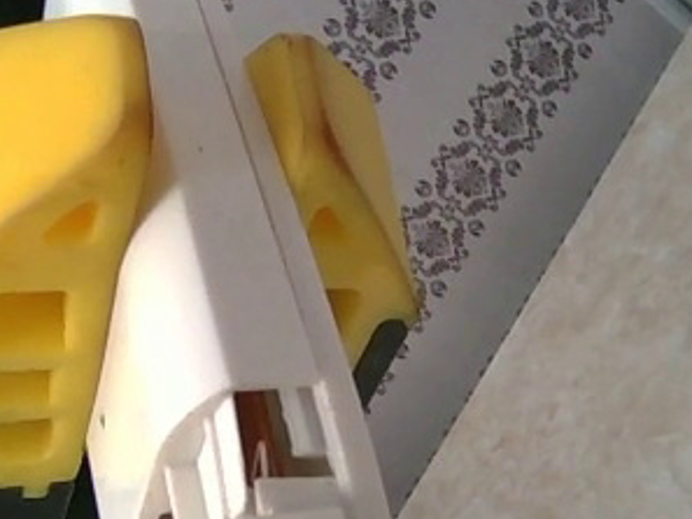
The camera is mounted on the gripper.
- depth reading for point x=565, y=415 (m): 0.578
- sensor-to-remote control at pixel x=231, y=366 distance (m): 0.079
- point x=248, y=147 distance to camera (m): 0.094
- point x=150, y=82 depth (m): 0.094
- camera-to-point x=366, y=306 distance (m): 0.115
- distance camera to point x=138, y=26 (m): 0.096
